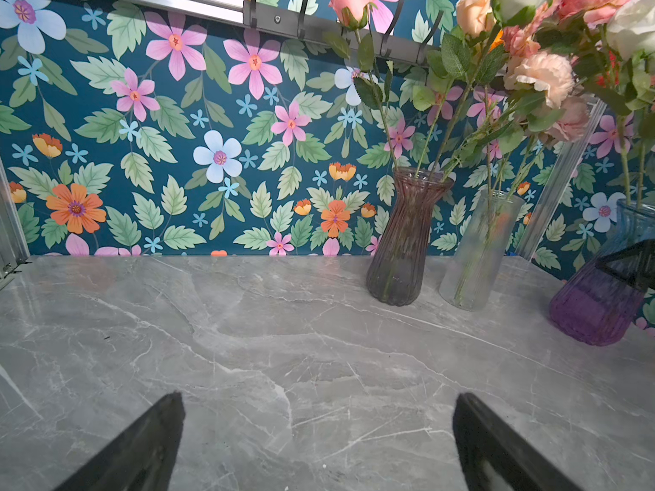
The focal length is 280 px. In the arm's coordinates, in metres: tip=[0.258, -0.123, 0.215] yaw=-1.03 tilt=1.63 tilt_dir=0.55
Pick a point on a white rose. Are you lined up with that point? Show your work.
White rose: pixel (639, 26)
Where the gripper would land if lowered vertically: below the picture
Offset right in the picture ≈ 0.287 m
Offset up in the picture ≈ 0.265 m
Picture right, in the arm's axes = (cos(yaw), sin(yaw)) = (cos(-1.03), sin(-1.03)) = (0.515, -0.857)
Picture up, in the arm's axes = (-sin(yaw), cos(yaw)) = (0.857, 0.515)
Move = offset right × picture right + offset up × picture up = 0.287 × (0.515, -0.857) + 0.265 × (0.857, 0.515) = (0.375, -0.109) m
Goal = tip + move = (0.258, -0.123) + (0.375, -0.109) = (0.633, -0.232) m
Distance to move = √(0.375² + (-0.109)²) = 0.391 m
Lined up (within 0.02 m)? 0.391 ≥ 0.02, so no
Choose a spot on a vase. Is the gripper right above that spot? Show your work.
Vase: pixel (398, 261)
Where the gripper would land if lowered vertically: below the picture
Offset right in the picture ≈ 0.154 m
Offset up in the picture ≈ 0.368 m
Picture right, in the arm's axes = (cos(yaw), sin(yaw)) = (cos(-1.03), sin(-1.03)) = (0.515, -0.857)
Picture up, in the arm's axes = (-sin(yaw), cos(yaw)) = (0.857, 0.515)
Move = offset right × picture right + offset up × picture up = 0.154 × (0.515, -0.857) + 0.368 × (0.857, 0.515) = (0.395, 0.058) m
Goal = tip + move = (0.258, -0.123) + (0.395, 0.058) = (0.653, -0.065) m
Distance to move = √(0.395² + 0.058²) = 0.399 m
Lined up (within 0.02 m)? 0.399 ≥ 0.02, so no
